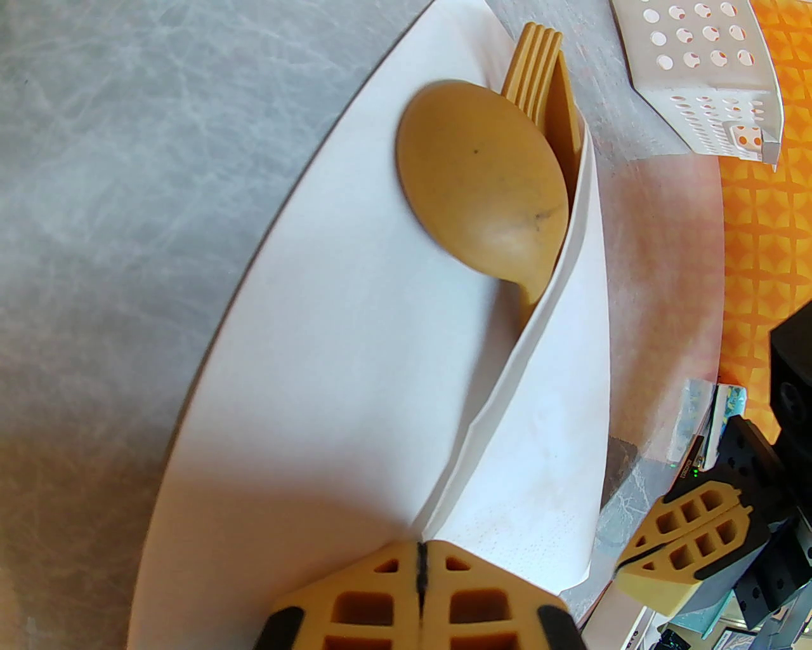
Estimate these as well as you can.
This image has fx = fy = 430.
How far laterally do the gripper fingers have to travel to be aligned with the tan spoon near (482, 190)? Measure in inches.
right 0.7 inches

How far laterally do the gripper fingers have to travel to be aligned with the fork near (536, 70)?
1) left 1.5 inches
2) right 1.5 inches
2) right 1.5 inches

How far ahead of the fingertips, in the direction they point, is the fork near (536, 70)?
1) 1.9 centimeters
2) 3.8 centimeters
2) 3.8 centimeters

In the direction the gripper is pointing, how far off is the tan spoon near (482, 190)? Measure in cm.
1.3 centimeters

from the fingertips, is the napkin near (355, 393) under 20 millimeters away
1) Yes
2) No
2) No

